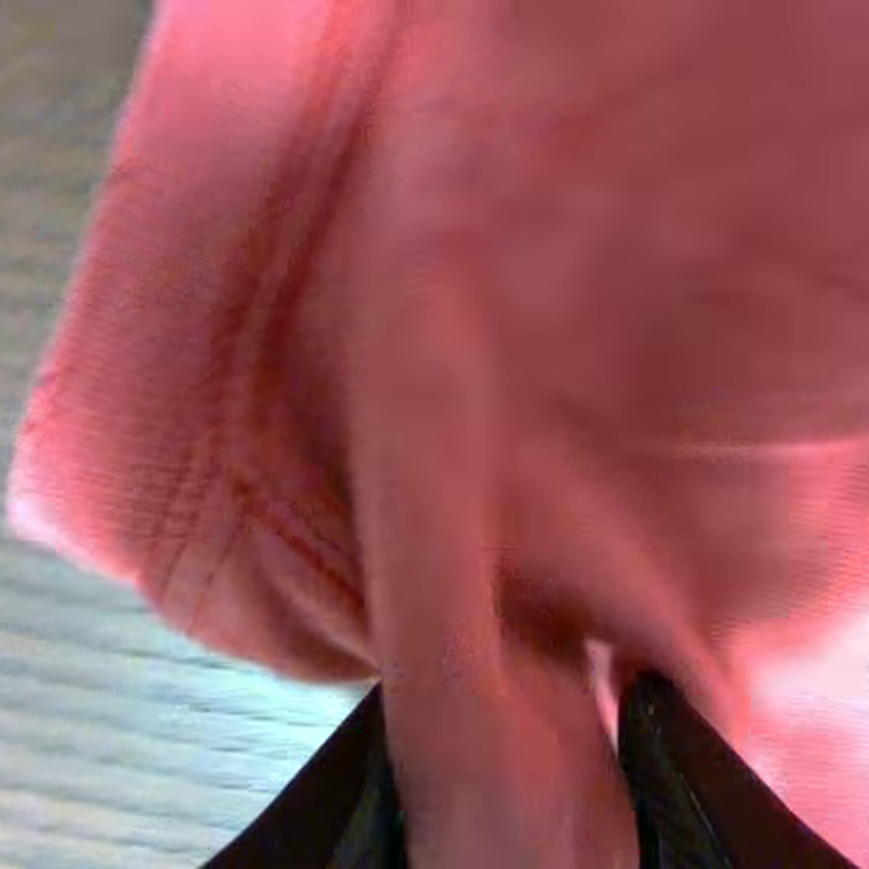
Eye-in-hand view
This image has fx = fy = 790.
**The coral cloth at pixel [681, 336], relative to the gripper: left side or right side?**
For the coral cloth at pixel [681, 336], it's right.

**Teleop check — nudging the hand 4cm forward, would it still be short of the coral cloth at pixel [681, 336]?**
no

